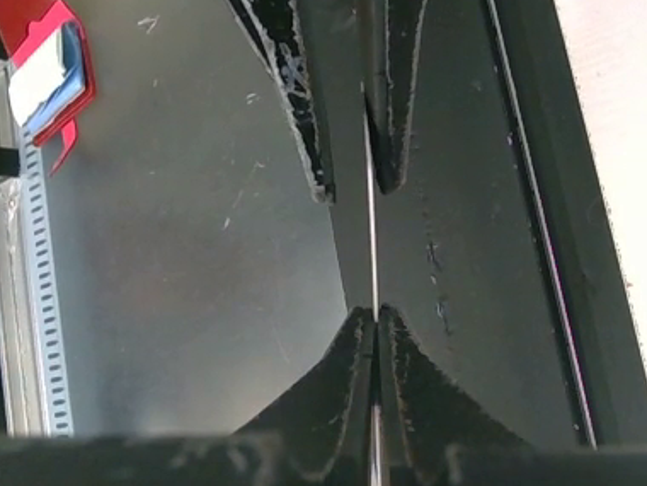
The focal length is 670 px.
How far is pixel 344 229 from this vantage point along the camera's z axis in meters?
0.418

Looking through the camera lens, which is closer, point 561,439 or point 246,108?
point 561,439

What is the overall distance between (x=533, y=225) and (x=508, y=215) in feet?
0.049

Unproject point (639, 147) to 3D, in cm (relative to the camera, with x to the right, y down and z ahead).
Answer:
(15.2, -4.6, 30.7)

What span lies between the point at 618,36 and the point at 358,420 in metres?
0.296

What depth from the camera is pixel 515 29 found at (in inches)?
13.83

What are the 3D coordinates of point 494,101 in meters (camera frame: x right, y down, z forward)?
(0.093, -0.077, 0.354)

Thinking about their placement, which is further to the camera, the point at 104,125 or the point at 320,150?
the point at 104,125

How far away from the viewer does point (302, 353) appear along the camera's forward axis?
441 millimetres

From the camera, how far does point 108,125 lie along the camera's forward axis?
58.8 centimetres

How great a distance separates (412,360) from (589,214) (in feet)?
0.815

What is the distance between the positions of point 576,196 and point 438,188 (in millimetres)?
79

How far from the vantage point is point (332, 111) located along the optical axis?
16.64 inches

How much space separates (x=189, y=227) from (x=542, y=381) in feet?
0.961

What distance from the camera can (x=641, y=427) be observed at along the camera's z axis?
0.305m

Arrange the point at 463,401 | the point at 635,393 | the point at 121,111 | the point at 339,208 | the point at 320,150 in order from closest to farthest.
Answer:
the point at 463,401, the point at 320,150, the point at 635,393, the point at 339,208, the point at 121,111

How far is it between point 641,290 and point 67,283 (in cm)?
50.3

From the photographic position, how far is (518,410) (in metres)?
0.342

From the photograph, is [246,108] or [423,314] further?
[246,108]

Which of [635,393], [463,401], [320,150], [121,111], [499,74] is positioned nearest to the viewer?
[463,401]

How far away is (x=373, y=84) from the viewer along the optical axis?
0.130 meters

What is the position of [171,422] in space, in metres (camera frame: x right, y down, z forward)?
(-0.118, 0.139, 0.530)

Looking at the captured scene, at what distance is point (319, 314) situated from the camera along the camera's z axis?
1.417 feet
